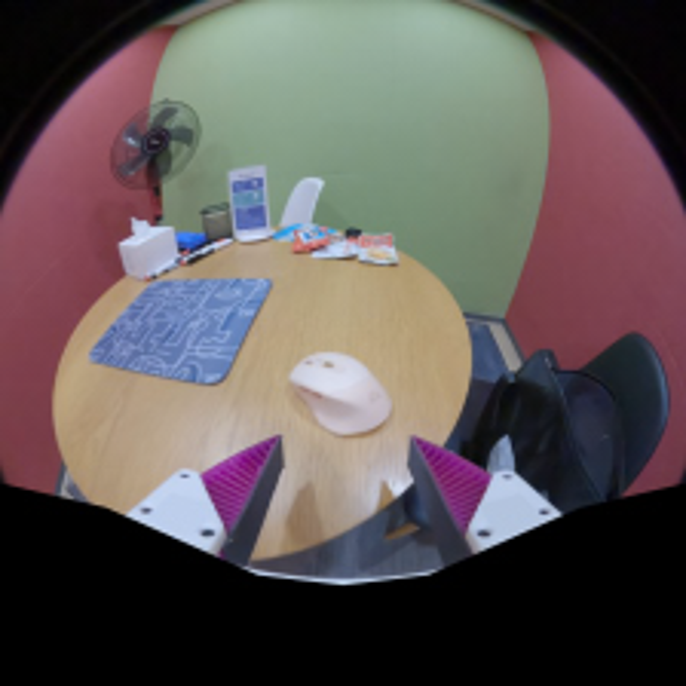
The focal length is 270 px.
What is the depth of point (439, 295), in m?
0.462
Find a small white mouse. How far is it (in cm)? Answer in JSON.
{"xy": [341, 393], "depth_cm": 24.0}
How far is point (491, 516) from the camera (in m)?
0.067
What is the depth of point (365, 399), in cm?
24.7
